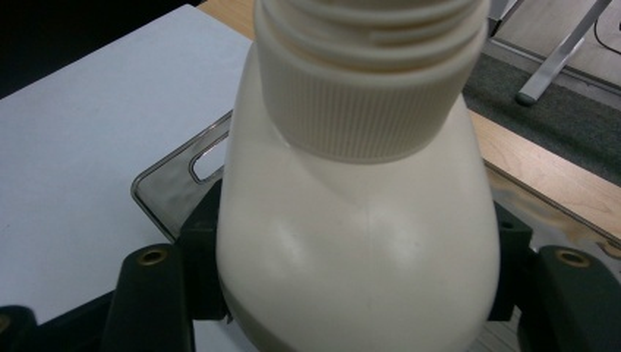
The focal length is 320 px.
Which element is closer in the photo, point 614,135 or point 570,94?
point 614,135

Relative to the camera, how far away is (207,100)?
0.323 meters

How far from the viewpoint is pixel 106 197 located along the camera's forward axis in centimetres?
26.5

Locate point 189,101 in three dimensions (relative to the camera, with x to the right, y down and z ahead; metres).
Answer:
(-0.122, -0.075, 0.322)

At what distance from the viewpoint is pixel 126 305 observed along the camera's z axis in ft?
0.184

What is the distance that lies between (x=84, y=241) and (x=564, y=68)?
1.646 metres

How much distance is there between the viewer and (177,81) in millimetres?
338

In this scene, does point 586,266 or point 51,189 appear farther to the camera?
point 51,189

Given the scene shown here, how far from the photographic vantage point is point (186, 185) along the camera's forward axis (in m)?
0.199

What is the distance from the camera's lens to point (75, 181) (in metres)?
0.273

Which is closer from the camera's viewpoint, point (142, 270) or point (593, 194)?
point (142, 270)

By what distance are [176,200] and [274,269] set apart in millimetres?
140

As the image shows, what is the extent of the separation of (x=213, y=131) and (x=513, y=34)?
1622 millimetres

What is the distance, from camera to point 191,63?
35.3cm

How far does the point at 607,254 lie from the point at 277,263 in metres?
0.201

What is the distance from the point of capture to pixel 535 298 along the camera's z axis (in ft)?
0.221

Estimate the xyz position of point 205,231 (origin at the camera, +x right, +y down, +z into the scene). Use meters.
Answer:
(-0.024, 0.013, 0.073)
